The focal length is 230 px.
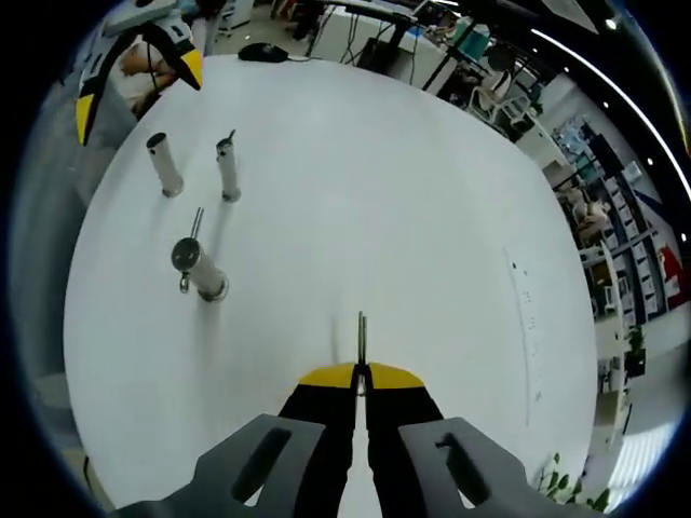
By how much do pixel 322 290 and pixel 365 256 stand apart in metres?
0.05

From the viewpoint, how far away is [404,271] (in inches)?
8.57

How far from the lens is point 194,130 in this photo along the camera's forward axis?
0.19 metres

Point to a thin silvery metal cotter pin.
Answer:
(362, 338)

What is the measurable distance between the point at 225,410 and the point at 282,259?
0.13m

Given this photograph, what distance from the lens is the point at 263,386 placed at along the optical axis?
14.0 centimetres

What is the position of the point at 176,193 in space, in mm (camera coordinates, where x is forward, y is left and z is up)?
(162, 173, 68)

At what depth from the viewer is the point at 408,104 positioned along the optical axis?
0.37 meters

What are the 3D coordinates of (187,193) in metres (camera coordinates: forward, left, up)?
(0.166, 0.161, 0.067)

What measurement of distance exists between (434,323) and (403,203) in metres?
0.14

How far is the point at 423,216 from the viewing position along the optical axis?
0.26 metres

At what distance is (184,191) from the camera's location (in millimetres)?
166

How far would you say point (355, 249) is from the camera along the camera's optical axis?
0.21 meters

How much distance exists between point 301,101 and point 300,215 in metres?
0.21

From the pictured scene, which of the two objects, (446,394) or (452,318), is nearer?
(446,394)

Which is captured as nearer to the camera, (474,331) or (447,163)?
(474,331)

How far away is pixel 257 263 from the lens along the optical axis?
0.562ft

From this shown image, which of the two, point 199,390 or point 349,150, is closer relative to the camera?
point 199,390
